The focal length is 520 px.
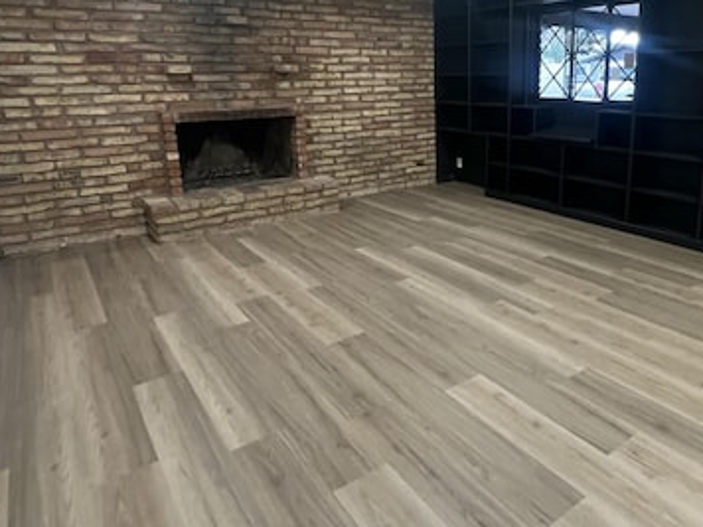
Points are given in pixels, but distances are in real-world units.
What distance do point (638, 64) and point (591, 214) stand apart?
1.37 m

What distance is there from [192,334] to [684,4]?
3.99 metres

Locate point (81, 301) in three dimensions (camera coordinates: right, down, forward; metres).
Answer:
(-1.57, 0.19, 3.58)

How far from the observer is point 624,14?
372cm

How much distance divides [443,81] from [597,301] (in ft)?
12.3

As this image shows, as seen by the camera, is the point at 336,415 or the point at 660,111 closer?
the point at 336,415

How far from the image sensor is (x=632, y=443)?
1.86m

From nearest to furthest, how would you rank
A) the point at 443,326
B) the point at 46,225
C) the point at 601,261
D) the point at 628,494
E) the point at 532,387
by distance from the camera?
the point at 628,494, the point at 532,387, the point at 443,326, the point at 601,261, the point at 46,225

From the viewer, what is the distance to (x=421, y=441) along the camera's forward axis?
204 centimetres

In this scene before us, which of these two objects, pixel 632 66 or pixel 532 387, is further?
pixel 632 66

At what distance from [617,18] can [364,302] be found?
3149mm

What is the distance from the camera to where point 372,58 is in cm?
546

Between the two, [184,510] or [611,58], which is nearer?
[184,510]

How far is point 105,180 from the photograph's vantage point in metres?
4.65

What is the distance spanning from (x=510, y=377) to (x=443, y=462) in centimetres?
59

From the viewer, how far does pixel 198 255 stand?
4222 mm

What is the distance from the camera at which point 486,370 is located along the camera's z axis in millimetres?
2406

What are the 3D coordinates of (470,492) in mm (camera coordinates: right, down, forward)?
(413, 742, 1780)

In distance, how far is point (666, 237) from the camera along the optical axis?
12.3 feet

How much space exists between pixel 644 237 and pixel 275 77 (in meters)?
3.68

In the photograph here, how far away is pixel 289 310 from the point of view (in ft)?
10.4

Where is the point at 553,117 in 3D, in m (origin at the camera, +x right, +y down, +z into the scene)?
(2.04, -1.47, 4.81)

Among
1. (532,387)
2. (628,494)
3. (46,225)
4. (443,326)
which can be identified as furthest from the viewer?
(46,225)
